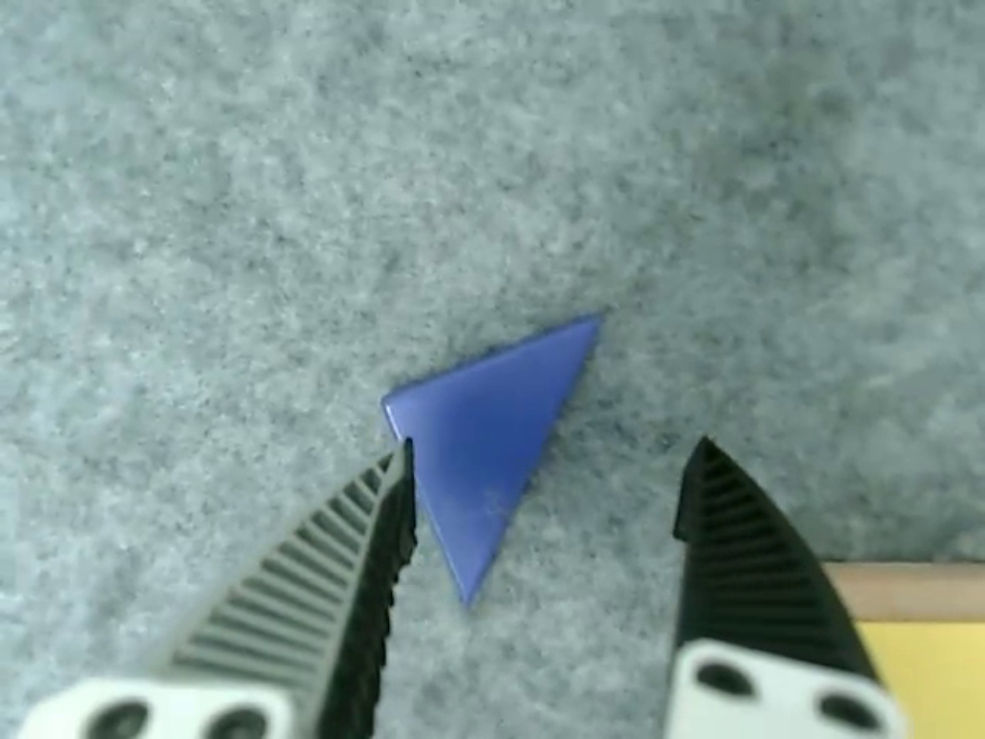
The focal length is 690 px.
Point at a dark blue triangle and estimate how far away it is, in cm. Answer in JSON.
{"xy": [493, 408], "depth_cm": 14.4}
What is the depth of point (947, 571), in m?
0.15
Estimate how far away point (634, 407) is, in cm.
15.3
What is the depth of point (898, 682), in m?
0.15
